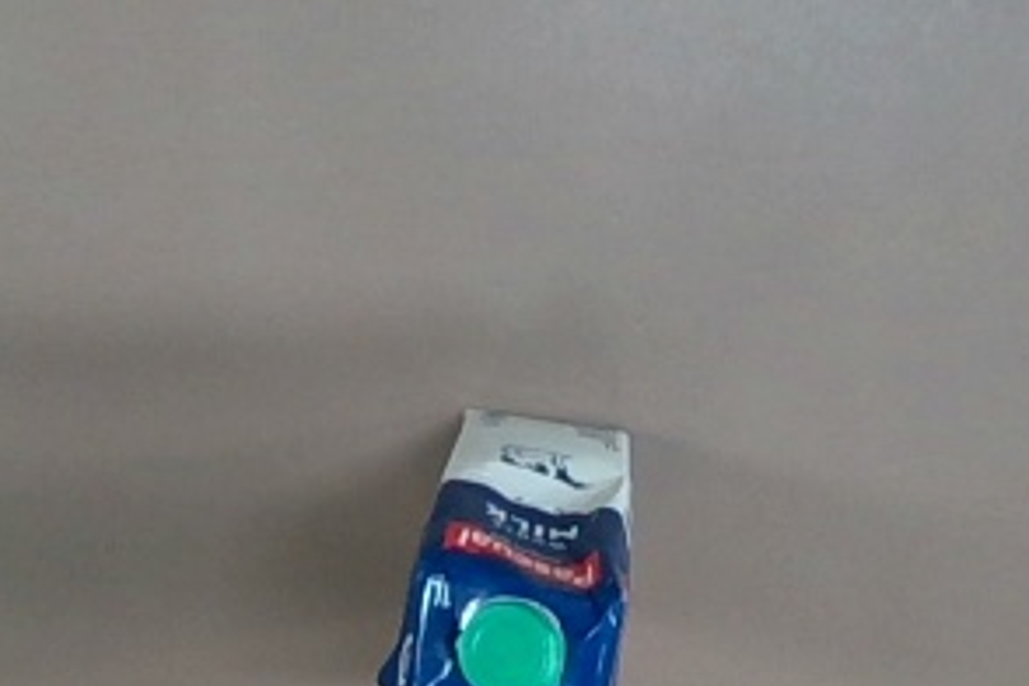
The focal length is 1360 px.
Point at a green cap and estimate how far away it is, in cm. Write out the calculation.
Location: (512, 638)
Edge pixels: (456, 649), (565, 649)
Apparent span = 565 - 456 = 109 px
Real span ≈ 3.4 cm
Distance = focal length * real span / apparent span = 1360 * 3.4 / 109 = 42.4 cm
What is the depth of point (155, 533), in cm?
63.6
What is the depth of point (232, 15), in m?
0.590
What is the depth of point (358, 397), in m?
0.622
